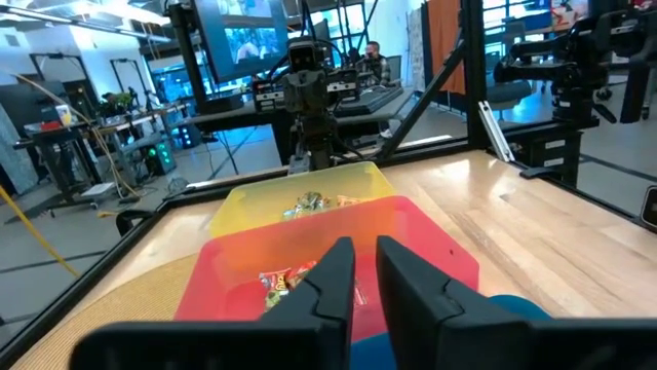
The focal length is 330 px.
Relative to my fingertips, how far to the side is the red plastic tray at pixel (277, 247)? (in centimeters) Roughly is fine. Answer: left: 8
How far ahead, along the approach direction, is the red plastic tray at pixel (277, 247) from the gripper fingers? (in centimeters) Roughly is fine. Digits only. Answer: 28
